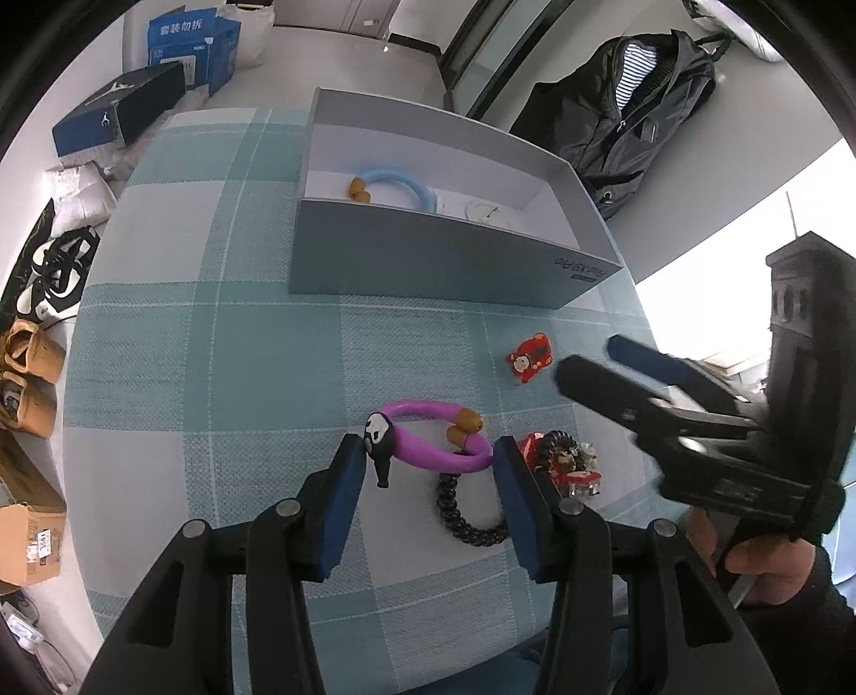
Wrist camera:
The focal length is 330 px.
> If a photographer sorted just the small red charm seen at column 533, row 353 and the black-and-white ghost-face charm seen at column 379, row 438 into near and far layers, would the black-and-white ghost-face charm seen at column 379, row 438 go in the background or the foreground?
the foreground
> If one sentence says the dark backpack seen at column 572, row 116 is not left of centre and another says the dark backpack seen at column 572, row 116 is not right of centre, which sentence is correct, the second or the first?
the first
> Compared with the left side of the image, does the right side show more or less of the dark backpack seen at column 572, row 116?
more
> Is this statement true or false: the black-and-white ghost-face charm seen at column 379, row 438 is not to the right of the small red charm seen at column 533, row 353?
true
